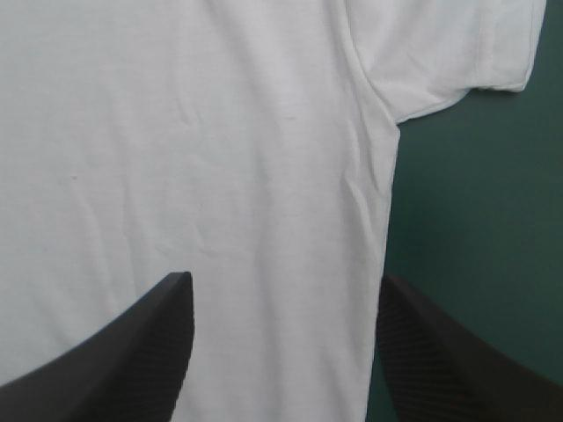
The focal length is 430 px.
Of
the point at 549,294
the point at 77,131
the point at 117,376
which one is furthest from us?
the point at 77,131

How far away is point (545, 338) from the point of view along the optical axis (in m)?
0.220

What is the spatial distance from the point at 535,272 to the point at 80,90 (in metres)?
0.280

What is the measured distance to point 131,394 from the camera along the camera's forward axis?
77mm

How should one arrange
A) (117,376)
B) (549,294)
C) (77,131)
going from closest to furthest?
(117,376) < (549,294) < (77,131)

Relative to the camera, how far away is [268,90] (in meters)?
0.248

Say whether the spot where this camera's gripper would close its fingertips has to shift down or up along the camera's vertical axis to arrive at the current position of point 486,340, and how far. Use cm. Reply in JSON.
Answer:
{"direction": "down", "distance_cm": 4.5}

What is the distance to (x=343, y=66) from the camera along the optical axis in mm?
238

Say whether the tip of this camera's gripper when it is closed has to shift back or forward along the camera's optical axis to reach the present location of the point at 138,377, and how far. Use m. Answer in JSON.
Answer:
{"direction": "back", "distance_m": 0.041}

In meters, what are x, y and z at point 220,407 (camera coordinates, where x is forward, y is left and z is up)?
(0.260, 0.036, -0.129)

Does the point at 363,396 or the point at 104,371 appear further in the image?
the point at 363,396

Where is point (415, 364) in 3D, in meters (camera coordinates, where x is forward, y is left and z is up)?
(0.093, -0.029, -0.037)

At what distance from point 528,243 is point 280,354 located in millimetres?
146

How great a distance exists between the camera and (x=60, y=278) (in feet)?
0.926

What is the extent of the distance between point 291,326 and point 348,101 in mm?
132

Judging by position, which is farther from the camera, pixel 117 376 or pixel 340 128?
pixel 340 128

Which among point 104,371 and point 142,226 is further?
point 142,226

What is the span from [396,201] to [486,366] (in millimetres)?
162

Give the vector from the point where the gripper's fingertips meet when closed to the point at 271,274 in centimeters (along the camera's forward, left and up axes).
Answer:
(13.0, 0.7, -1.7)

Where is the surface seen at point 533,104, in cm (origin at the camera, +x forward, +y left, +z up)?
(21.6, -12.4, 4.3)

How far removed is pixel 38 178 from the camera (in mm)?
283

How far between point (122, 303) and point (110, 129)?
0.358 ft

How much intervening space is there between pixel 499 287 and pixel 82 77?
270 millimetres

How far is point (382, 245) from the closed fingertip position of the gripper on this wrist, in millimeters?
126

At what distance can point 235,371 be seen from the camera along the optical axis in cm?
25.9

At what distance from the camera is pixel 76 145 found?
277 mm

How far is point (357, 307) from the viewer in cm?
24.2
